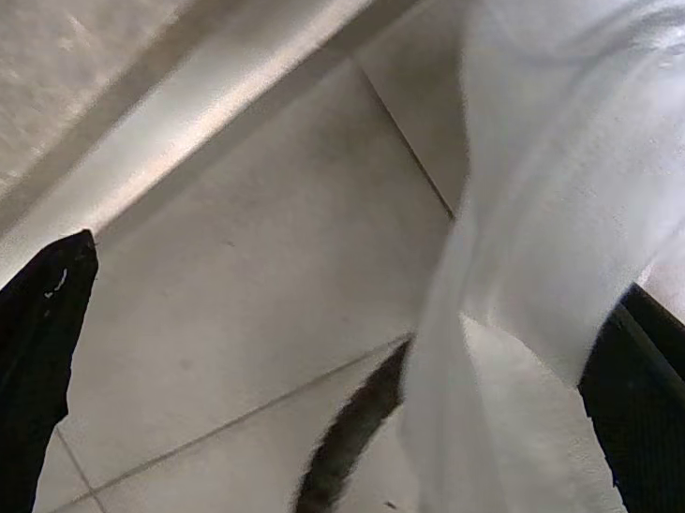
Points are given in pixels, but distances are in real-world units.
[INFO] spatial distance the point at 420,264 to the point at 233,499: 0.363 metres.
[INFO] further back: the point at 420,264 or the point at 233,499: The point at 233,499.
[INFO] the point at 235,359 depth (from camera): 0.655 metres.
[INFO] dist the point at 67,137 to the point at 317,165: 0.278 metres.
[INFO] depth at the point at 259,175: 0.601 metres.
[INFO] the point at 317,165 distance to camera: 0.581 metres.
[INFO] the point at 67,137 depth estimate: 0.337 metres.
